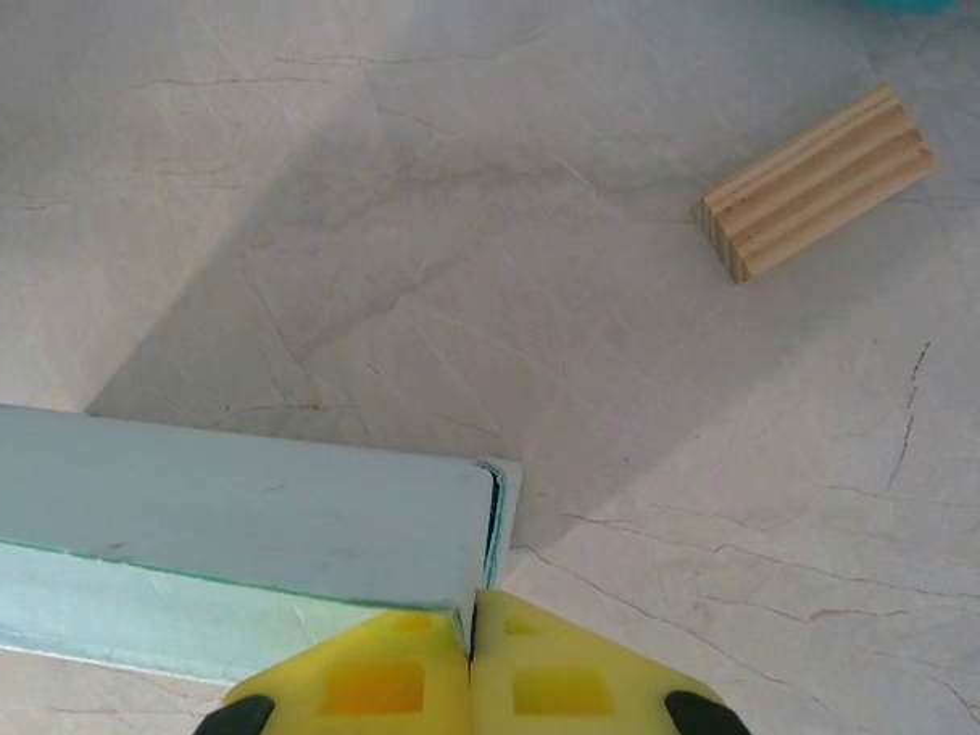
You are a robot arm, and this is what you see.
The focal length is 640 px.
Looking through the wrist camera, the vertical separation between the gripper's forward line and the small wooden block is 46 millimeters up.
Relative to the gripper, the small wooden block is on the right.
